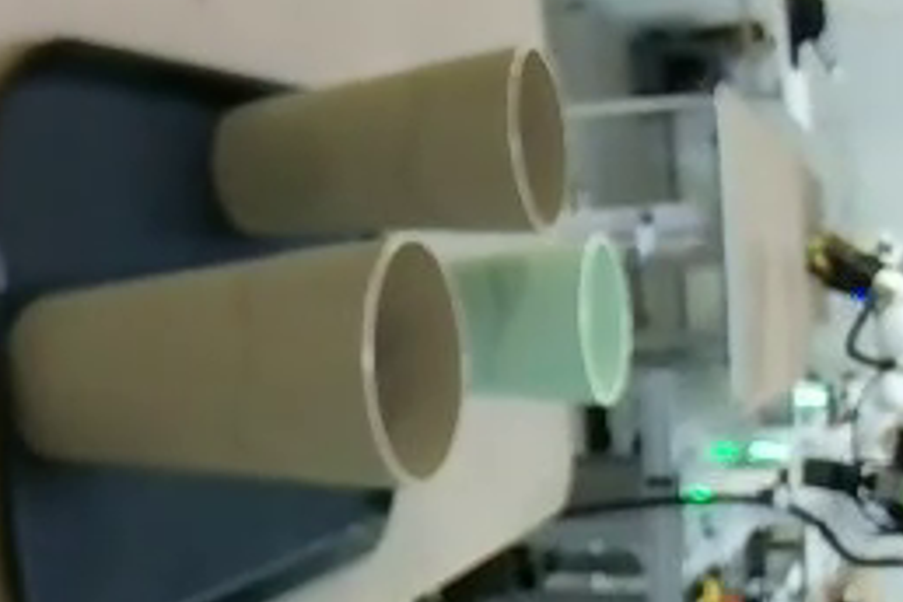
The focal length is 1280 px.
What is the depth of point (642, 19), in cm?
475.9
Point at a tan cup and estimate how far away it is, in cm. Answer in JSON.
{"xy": [456, 141], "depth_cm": 54.1}
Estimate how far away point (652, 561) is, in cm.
232.9
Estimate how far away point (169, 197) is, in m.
0.58
